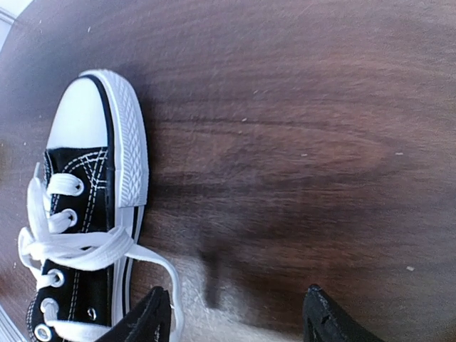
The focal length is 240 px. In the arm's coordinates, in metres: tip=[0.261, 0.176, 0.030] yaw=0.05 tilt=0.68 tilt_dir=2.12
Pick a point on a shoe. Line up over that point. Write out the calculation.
Shoe: pixel (86, 209)
Spot straight below the gripper: (250, 284)
Offset right in the image: about -0.075 m
Offset up in the image: about 0.038 m
Image right, in the arm's axes = (cos(yaw), sin(yaw)) = (cos(0.05), sin(0.05)) = (0.999, 0.050)
Image up, in the arm's axes = (-sin(yaw), cos(yaw)) = (-0.050, 0.999)
Move = offset right * image right + offset up * image up = -0.075 * (0.999, 0.050) + 0.038 * (-0.050, 0.999) = (-0.077, 0.034) m
New position = tip + move = (0.261, 0.176) + (-0.077, 0.034) = (0.184, 0.210) m
Distance to move = sqrt((-0.077)^2 + 0.034^2) = 0.084 m
Lined up before the move (within 0.02 m)? 0.084 >= 0.02, so no
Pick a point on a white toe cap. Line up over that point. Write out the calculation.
White toe cap: pixel (80, 121)
Spot straight below the gripper: (250, 284)
Offset right in the image: about -0.088 m
Offset up in the image: about 0.089 m
Image right, in the arm's axes = (cos(yaw), sin(yaw)) = (cos(0.05), sin(0.05)) = (0.999, 0.050)
Image up, in the arm's axes = (-sin(yaw), cos(yaw)) = (-0.050, 0.999)
Move = offset right * image right + offset up * image up = -0.088 * (0.999, 0.050) + 0.089 * (-0.050, 0.999) = (-0.092, 0.085) m
New position = tip + move = (0.261, 0.176) + (-0.092, 0.085) = (0.169, 0.261) m
Distance to move = sqrt((-0.092)^2 + 0.085^2) = 0.125 m
Lined up before the move (within 0.02 m)? 0.125 >= 0.02, so no
